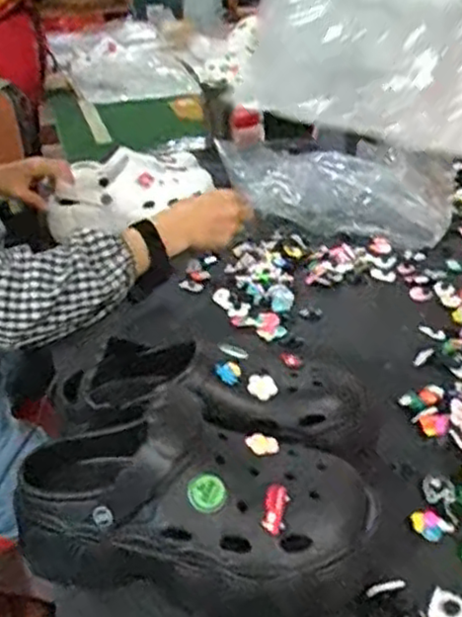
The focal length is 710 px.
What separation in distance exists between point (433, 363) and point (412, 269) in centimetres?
21.6

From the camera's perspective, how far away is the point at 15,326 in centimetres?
76.0

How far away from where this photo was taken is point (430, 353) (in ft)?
2.50

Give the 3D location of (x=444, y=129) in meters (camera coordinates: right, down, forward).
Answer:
(0.253, -0.212, 0.830)

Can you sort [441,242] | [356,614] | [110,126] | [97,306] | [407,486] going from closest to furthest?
[356,614], [407,486], [97,306], [441,242], [110,126]

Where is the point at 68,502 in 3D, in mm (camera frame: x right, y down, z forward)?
(-118, 141, 525)

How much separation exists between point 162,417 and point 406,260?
0.54 meters

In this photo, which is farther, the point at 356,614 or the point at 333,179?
the point at 333,179

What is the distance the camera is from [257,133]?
145.7 centimetres

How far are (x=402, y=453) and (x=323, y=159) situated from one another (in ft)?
1.96

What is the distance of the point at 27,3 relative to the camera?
2105 mm

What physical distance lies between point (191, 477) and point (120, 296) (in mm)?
344

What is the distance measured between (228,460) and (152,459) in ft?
0.20

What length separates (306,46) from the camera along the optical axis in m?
0.90

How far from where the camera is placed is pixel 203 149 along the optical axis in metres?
1.50

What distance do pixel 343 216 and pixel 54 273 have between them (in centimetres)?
45.4

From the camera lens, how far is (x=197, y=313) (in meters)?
0.87

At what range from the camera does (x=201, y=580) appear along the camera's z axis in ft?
1.65

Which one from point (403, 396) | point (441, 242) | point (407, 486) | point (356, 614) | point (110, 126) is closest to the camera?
point (356, 614)

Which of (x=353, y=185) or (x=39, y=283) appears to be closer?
(x=39, y=283)

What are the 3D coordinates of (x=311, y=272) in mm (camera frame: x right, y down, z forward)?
(106, -47, 928)

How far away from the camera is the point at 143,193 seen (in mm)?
1042
